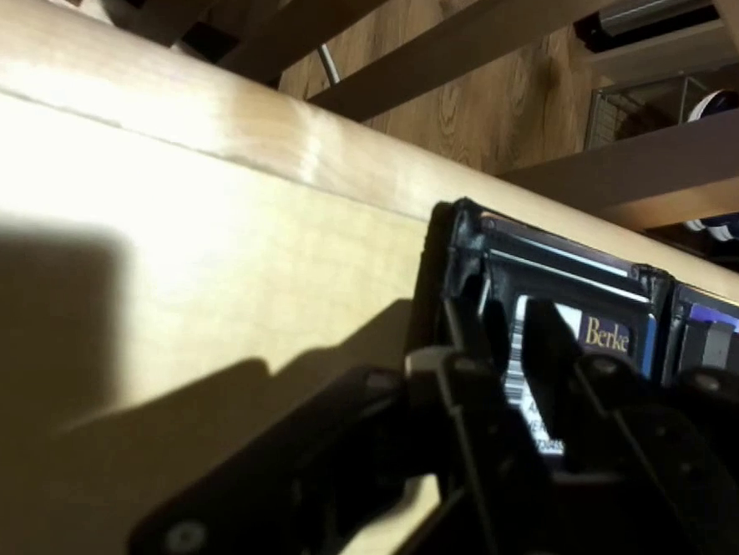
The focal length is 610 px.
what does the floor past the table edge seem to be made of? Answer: it looks like wood or a wood-look laminate.
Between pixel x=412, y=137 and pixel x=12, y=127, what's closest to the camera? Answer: pixel x=12, y=127
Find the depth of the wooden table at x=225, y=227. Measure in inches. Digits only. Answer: 5.9
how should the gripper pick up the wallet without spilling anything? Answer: grip it firmly but gently and keep it fairly level so the cards don't slide out of their slots.
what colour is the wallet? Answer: the wallet is black.
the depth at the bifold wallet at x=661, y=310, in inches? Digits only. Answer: 9.0
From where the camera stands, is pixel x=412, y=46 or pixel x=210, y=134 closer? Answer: pixel x=210, y=134
